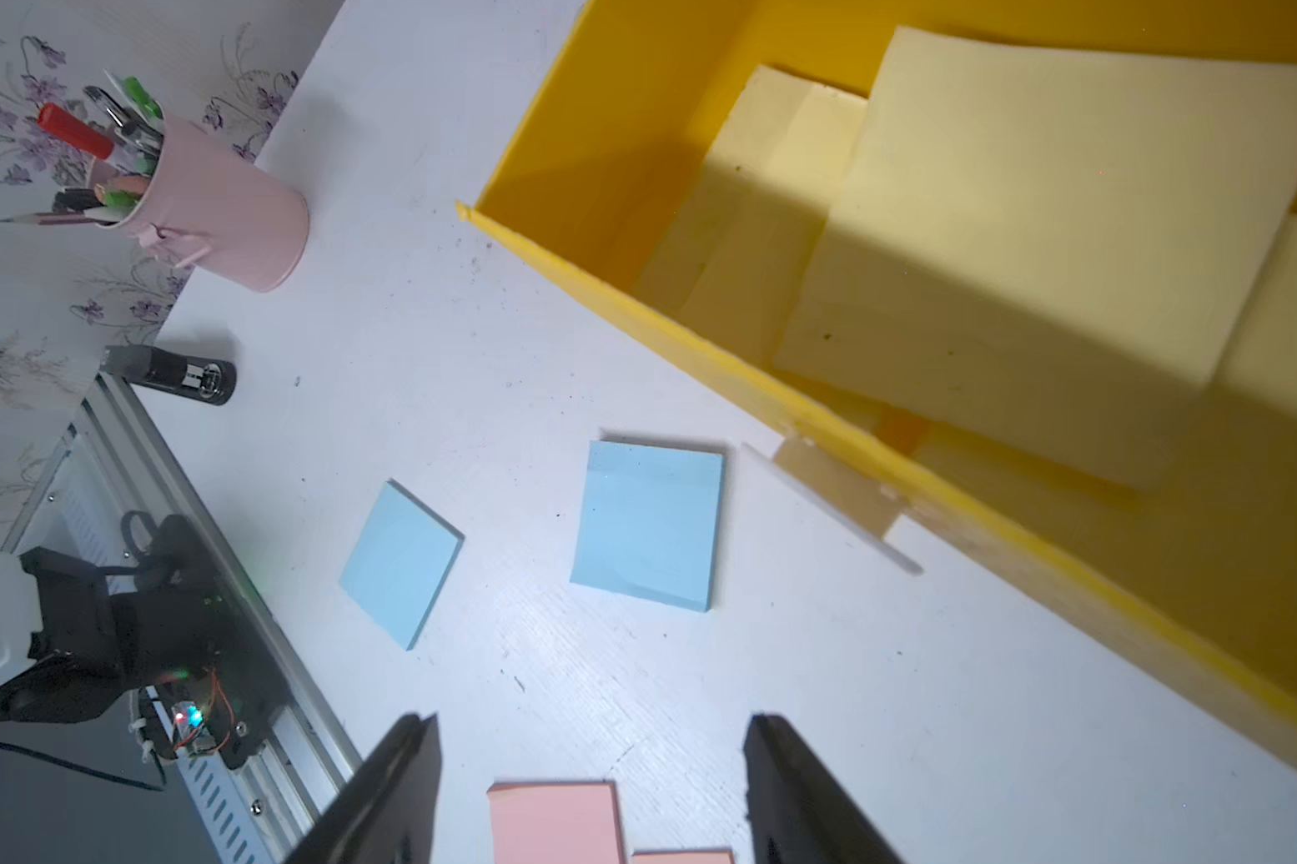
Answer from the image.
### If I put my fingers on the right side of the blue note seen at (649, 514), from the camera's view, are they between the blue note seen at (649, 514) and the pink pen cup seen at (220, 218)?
no

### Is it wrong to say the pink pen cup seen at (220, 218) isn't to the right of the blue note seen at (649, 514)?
no

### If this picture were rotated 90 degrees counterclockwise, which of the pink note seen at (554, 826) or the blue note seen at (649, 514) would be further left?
the blue note

